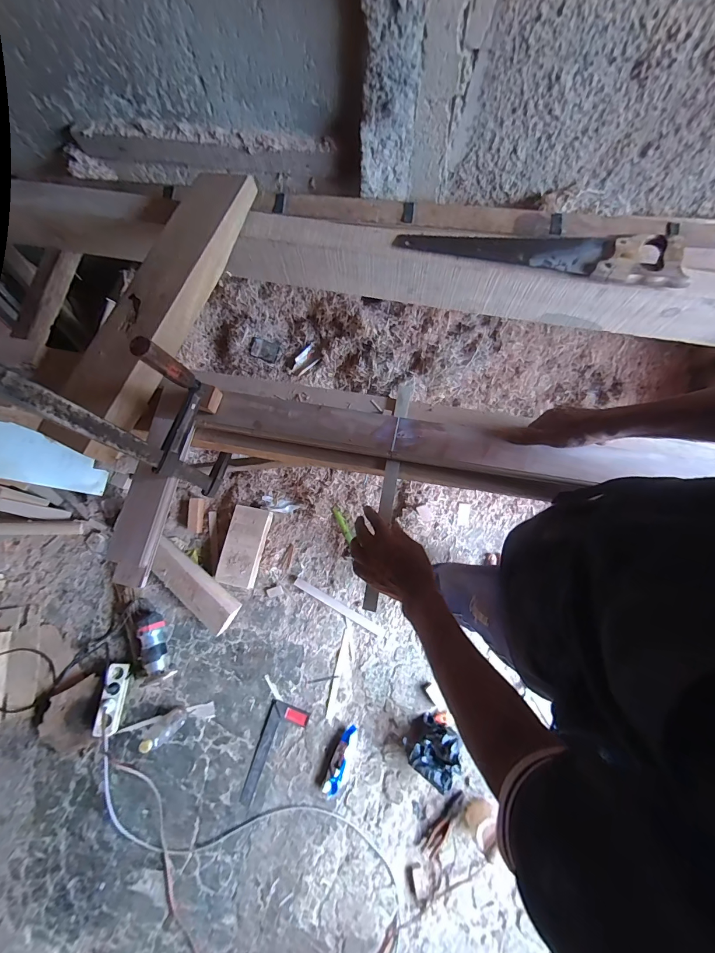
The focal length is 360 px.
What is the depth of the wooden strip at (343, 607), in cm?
121.7
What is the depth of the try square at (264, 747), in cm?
112.4
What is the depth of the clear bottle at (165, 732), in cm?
106.3
